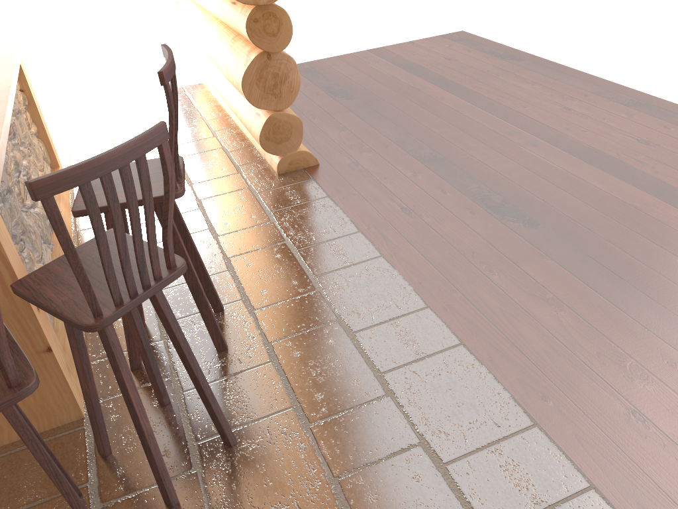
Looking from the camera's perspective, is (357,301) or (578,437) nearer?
(578,437)

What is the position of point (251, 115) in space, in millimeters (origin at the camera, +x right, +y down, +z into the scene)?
(-637, -1014, 4293)

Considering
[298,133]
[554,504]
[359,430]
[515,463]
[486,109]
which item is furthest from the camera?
[486,109]

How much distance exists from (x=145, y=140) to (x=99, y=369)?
158 cm

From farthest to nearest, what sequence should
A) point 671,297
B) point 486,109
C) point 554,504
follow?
1. point 486,109
2. point 671,297
3. point 554,504

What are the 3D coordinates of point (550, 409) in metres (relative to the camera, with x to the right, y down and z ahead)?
(0.84, 0.61, 2.33)

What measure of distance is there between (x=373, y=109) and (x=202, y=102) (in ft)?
5.77

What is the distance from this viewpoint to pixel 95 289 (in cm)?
178

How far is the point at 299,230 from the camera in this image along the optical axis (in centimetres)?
362

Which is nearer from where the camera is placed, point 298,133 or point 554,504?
point 554,504

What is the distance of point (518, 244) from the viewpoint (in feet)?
10.8

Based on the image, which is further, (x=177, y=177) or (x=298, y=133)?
(x=298, y=133)

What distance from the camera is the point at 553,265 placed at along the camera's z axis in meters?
3.11

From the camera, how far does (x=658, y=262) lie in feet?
10.0

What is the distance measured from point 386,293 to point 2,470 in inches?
72.5

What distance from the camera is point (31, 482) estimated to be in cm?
224

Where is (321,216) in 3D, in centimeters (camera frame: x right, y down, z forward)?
(-11, -24, 374)

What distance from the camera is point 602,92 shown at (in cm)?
513

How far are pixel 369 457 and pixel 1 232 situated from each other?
1552 millimetres

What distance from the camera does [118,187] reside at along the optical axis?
2.36 m

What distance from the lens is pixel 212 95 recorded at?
5.97 meters

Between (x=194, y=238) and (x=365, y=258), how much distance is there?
3.61ft

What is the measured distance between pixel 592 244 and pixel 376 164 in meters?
1.67
